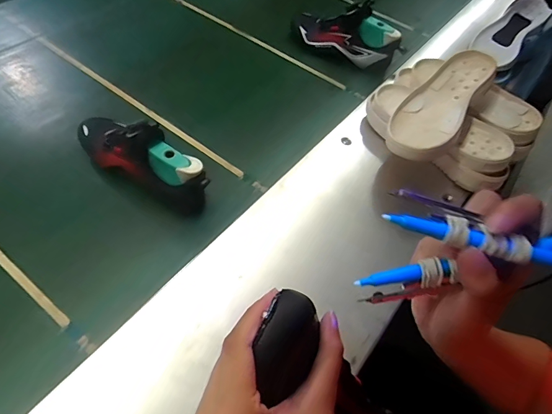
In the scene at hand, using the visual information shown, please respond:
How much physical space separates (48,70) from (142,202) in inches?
15.03

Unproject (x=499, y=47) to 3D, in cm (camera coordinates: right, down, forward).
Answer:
(43.8, -31.3, 76.9)

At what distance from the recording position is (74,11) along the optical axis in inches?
33.01

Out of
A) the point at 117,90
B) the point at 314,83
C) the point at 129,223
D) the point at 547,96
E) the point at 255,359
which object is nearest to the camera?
the point at 255,359

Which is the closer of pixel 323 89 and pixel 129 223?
pixel 129 223

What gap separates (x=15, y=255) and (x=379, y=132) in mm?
559

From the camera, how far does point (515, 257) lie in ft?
0.729

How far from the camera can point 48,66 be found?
2.398ft

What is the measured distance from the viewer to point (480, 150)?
0.575 meters

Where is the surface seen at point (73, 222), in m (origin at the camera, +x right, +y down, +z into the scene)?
(-0.280, 0.021, 0.542)

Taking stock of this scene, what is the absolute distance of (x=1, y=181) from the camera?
583mm

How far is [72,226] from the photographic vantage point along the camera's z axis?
538mm

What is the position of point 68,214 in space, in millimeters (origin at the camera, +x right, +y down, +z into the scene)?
(-290, 11, 549)

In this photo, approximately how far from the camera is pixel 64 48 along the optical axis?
0.759m

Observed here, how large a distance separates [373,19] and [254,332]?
70.4cm

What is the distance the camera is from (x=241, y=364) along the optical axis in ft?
0.672

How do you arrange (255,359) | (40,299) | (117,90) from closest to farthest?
1. (255,359)
2. (40,299)
3. (117,90)

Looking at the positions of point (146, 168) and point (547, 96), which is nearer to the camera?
point (146, 168)

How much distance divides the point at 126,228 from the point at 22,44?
0.500m

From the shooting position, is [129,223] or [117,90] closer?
[129,223]

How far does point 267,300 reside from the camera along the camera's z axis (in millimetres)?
231

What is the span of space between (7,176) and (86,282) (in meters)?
0.238

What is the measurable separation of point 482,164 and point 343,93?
1.019 feet
